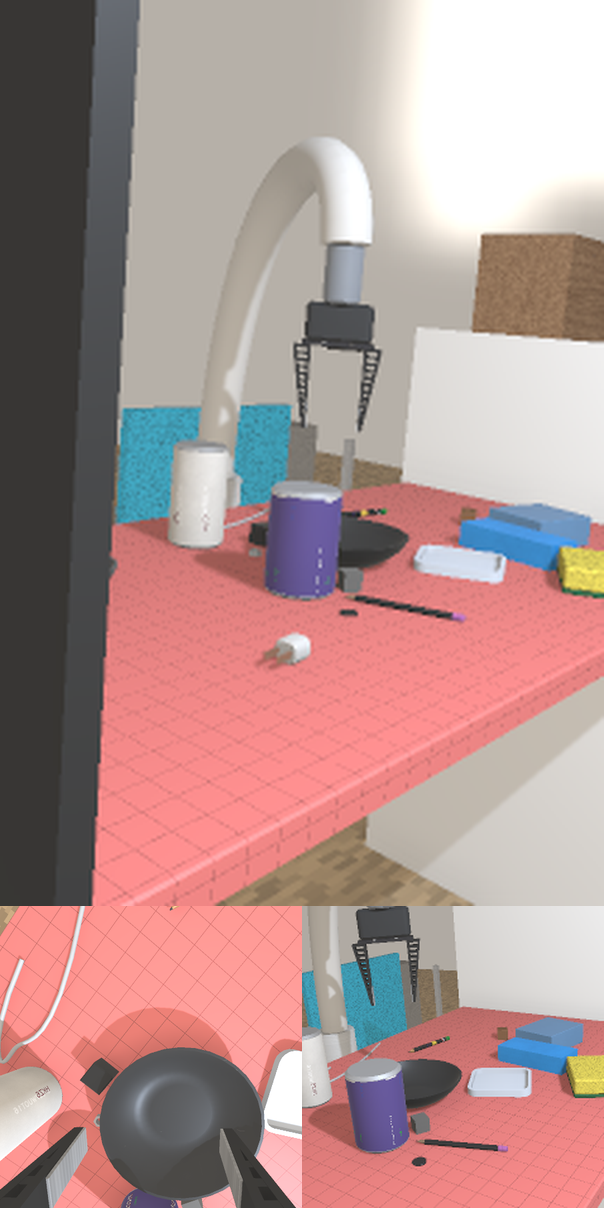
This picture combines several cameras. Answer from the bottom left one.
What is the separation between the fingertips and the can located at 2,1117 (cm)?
13.8
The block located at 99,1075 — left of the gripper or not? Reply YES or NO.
YES
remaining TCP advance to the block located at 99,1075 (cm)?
12.3
